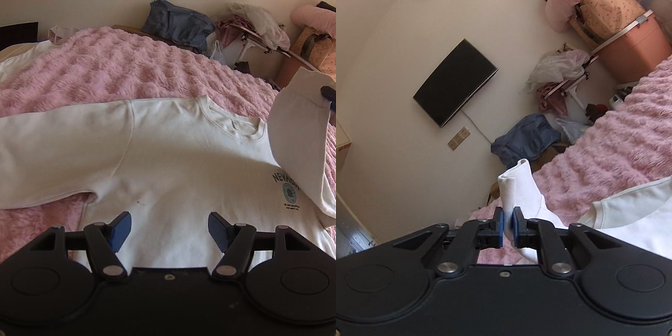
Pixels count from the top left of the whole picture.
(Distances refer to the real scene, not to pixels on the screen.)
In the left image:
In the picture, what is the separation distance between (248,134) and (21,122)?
47.2 cm

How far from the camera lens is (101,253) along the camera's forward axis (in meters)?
0.07

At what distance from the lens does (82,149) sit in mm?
268

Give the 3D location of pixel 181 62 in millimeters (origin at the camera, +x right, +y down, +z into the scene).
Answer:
(50, -399, 646)

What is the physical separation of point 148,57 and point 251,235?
65.8 centimetres

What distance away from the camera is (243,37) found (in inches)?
46.09

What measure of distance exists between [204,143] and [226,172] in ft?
0.23

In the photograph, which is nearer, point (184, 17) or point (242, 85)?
point (242, 85)

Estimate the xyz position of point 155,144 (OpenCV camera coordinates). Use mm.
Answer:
(-20, -38, 314)

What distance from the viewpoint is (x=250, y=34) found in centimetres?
108.9

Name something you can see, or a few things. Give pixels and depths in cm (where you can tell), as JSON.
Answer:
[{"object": "blue bag", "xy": [178, 23], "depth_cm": 111.7}, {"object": "white long-sleeved shirt", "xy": [178, 160], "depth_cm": 30.7}, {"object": "pink fluffy bed cover", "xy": [103, 69], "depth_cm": 41.7}, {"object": "sleeve", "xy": [299, 129]}]

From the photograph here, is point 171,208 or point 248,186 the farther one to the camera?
point 248,186

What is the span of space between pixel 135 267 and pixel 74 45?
2.072 ft

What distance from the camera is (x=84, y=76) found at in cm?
38.1

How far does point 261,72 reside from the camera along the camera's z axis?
1.48 m

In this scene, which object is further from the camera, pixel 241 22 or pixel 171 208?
pixel 241 22

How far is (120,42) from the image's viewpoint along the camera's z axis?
0.56 meters

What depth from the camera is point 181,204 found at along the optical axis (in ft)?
0.86
